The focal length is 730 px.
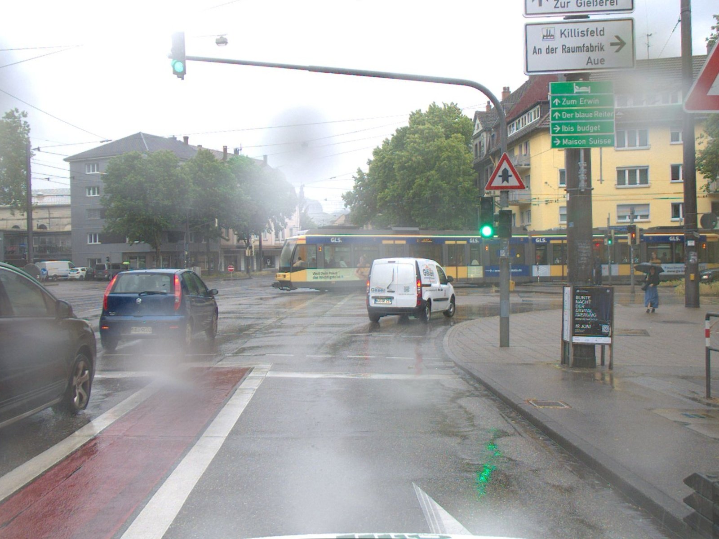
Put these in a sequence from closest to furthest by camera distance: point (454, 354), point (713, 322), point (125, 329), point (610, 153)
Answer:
point (713, 322)
point (610, 153)
point (125, 329)
point (454, 354)

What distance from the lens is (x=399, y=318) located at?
66.1 ft

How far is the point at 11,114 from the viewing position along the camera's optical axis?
2966 inches

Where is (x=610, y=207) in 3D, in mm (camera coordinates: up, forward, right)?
(945, 11556, 3982)

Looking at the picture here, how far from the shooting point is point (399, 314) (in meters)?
20.3

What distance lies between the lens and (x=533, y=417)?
746cm

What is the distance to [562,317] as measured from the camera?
11723 millimetres

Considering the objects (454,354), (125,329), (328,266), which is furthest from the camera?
(328,266)

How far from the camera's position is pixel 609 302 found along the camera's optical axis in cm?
1158

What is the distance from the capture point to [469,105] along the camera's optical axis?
39.2 ft

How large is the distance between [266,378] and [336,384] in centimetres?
114

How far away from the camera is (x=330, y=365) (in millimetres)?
11319

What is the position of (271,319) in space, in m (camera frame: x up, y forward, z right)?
(-1.38, 21.14, -2.56)

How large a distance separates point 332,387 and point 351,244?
101 ft

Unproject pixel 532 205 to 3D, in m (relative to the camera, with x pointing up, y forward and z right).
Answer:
(0.99, 11.86, 2.82)

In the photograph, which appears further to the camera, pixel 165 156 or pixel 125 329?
pixel 165 156

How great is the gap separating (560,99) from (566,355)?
13.2 feet

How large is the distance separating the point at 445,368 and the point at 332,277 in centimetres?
2775

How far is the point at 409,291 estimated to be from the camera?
1997 centimetres

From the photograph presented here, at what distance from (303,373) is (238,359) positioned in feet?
6.24

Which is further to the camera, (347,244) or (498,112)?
(347,244)

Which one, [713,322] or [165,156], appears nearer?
[713,322]

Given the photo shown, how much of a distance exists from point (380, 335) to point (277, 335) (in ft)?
15.1
